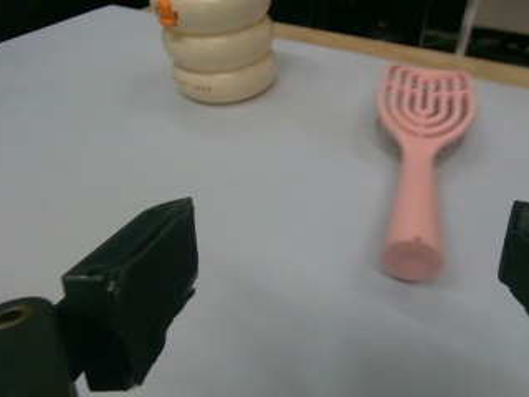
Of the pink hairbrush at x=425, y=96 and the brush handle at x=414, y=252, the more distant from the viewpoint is the pink hairbrush.
